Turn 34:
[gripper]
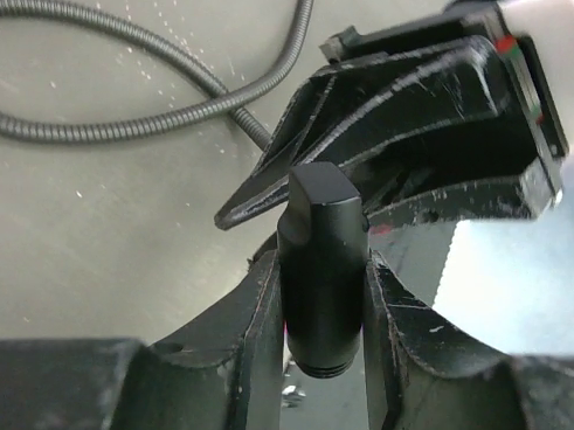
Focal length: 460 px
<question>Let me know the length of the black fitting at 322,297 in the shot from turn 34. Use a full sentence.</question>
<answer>In the real world, the longest dimension of the black fitting at 322,297 in the shot from turn 34 is about 6.4cm.</answer>
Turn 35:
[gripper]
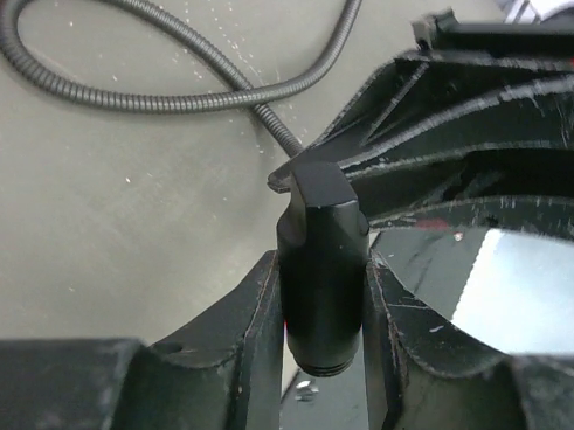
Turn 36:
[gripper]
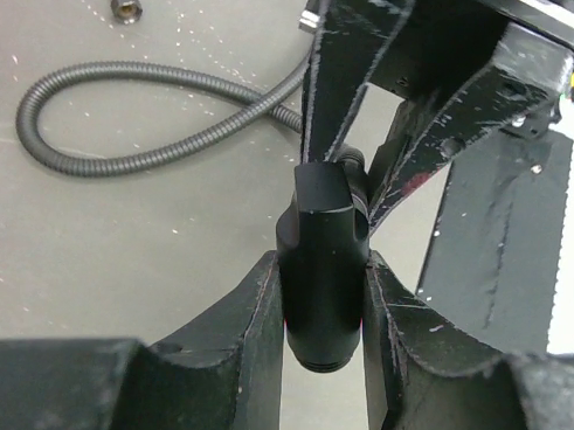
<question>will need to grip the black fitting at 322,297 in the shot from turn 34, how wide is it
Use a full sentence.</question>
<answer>A grasp on the black fitting at 322,297 in the shot from turn 34 requires a jaw opening of about 2.2cm.</answer>
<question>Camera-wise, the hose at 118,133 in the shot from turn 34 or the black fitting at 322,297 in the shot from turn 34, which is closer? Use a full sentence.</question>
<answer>From the camera's viewpoint, the closer of the hose at 118,133 in the shot from turn 34 and the black fitting at 322,297 in the shot from turn 34 is the black fitting.</answer>
